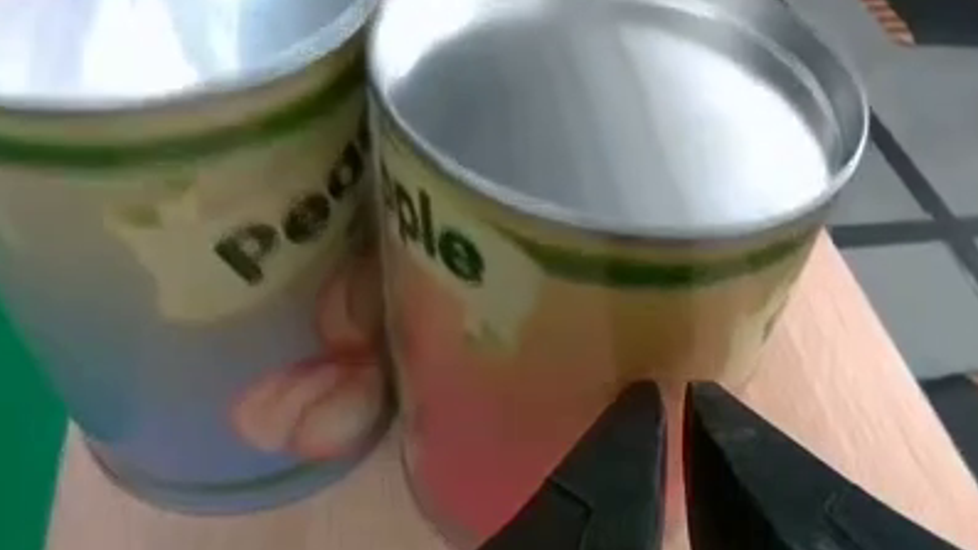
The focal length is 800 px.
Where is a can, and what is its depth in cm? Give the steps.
Position in the image: (619, 117)
Edge pixels: (382, 252), (821, 218)
Apparent span = sqrt((821 - 382)**2 + (252 - 218)**2) = 440 px
Physical span ~ 6.4 cm
Distance = focal length * physical span / apparent span = 800 * 6.4 / 440 = 11.6 cm
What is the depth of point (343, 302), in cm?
13.9
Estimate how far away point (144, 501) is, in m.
0.154
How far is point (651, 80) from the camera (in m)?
0.119
